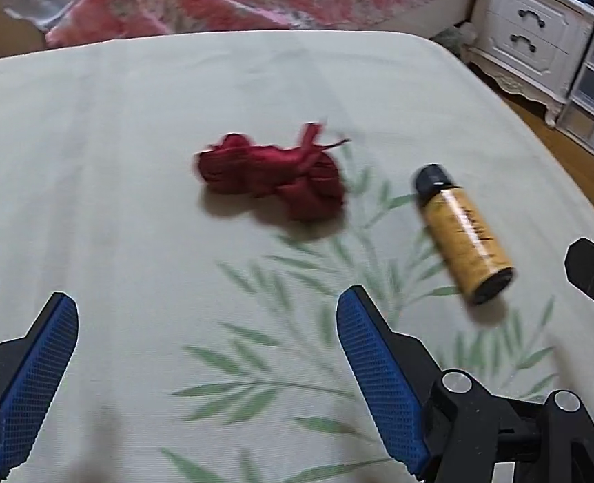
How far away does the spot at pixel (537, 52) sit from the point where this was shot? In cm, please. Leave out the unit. 143
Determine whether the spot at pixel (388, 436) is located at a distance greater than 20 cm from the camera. No.
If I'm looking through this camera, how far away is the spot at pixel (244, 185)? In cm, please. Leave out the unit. 19
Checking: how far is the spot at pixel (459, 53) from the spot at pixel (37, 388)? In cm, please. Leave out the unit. 172
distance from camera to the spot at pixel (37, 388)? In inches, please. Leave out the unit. 3
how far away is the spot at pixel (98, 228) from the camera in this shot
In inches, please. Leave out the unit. 7
